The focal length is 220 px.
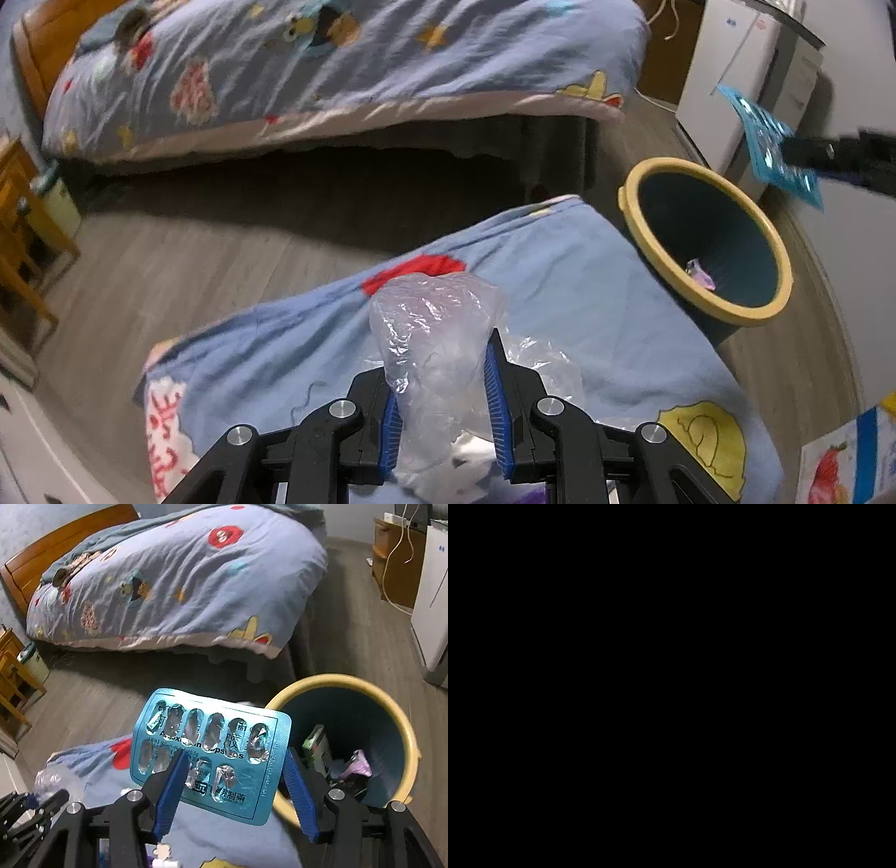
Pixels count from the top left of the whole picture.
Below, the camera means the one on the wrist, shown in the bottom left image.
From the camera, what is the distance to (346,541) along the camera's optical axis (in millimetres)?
1982

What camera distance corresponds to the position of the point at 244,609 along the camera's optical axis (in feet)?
1.107

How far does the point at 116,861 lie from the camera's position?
0.132 ft

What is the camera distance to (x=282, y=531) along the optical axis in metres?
0.339

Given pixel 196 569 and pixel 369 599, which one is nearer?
pixel 196 569

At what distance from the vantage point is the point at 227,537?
0.384 meters

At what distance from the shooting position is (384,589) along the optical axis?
91.2 centimetres

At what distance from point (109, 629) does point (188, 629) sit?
1.409 feet

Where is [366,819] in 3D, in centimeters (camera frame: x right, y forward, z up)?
(5.3, 5.6, -4.9)

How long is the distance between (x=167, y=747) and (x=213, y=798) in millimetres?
42

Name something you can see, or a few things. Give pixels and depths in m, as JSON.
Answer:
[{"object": "green box", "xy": [317, 749], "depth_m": 0.392}, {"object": "pink wrapper", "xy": [358, 765], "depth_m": 0.363}, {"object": "teal blister pack", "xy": [210, 752], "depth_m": 0.119}, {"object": "blanket", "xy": [238, 837], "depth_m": 0.238}]

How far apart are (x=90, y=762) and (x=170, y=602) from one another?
414 millimetres

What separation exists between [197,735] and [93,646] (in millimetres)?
939

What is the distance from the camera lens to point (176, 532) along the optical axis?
459 millimetres

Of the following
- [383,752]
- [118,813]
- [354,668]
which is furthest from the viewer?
[354,668]

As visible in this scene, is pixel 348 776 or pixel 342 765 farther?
pixel 342 765

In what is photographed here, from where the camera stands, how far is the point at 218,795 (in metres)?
0.111

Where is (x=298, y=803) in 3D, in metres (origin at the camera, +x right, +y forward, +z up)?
(0.032, 0.080, -0.051)
